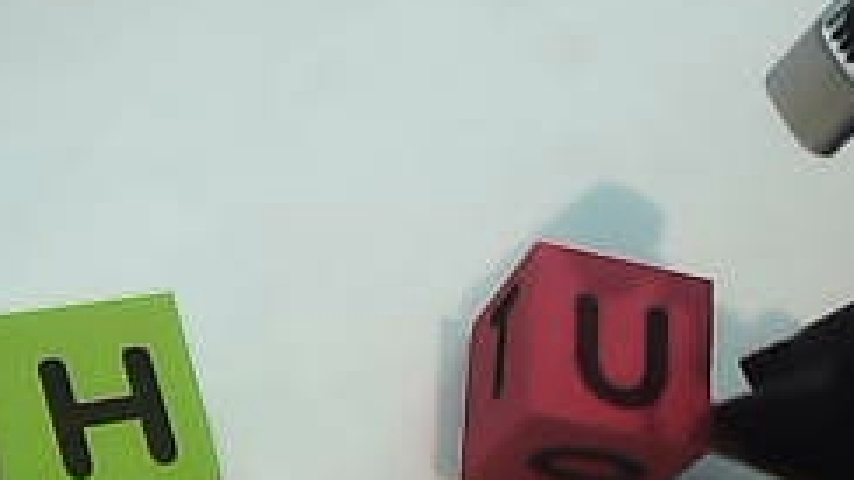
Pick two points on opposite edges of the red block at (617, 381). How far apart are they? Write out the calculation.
True span ≈ 6.7 cm
Endpoints: (472, 356), (710, 398)
Span in the image = √((710 − 472)² + (398 − 356)²) = 242 px
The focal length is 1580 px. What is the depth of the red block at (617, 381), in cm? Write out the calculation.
Distance = focal length × true span / span in the image = 1580 × 6.7 / 242 = 43.7 cm
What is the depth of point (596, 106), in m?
0.509
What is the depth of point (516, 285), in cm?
42.0
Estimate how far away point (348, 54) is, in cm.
49.1
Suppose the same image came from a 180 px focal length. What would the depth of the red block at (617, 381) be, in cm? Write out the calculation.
Distance = focal length × true span / span in the image = 180 × 6.7 / 242 = 5.0 cm
